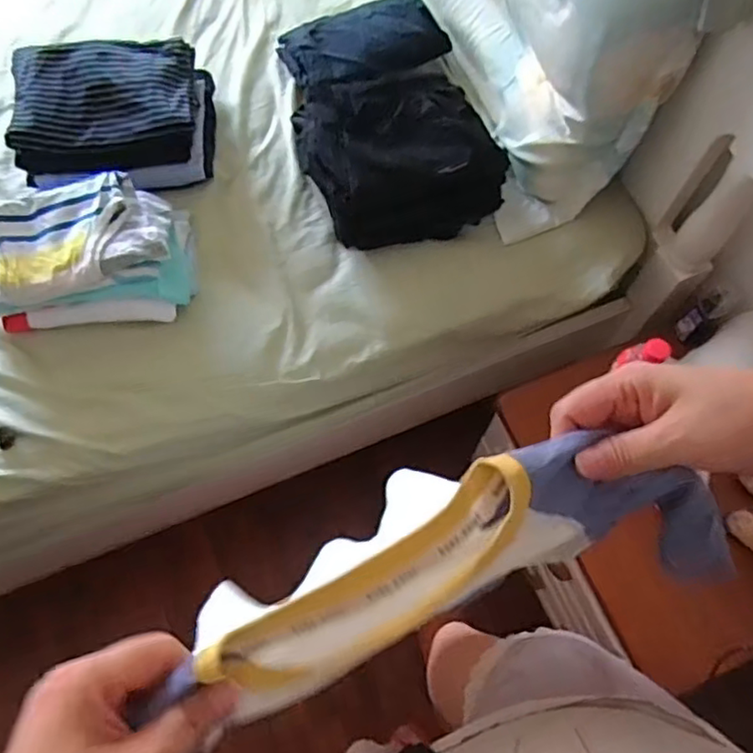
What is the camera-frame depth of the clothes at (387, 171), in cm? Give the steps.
Opposite edges: (297, 160), (507, 160)
Actual span across the line of sight ≈ 31.4 cm
Span in the image = 507 − 297 = 210 px
Focal length ≈ 630 px
Depth = focal length × actual span / span in the image = 630 × 31.4 / 210 = 94.2 cm
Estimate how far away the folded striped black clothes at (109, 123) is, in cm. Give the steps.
Opposite edges: (6, 128), (215, 128)
Actual span across the line of sight ≈ 31.2 cm
Span in the image = 215 − 6 = 209 px
Depth = focal length × actual span / span in the image = 630 × 31.2 / 209 = 94.0 cm
